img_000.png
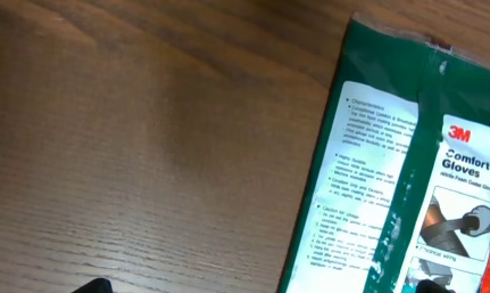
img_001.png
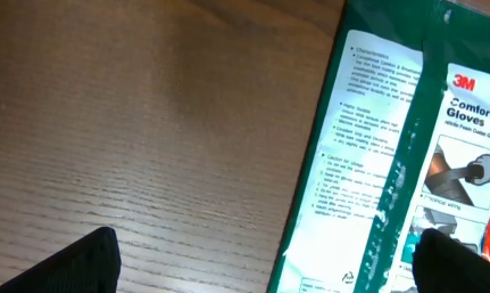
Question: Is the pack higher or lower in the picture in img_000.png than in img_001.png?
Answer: lower

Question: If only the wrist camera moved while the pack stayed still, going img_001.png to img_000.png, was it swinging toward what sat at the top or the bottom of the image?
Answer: the top

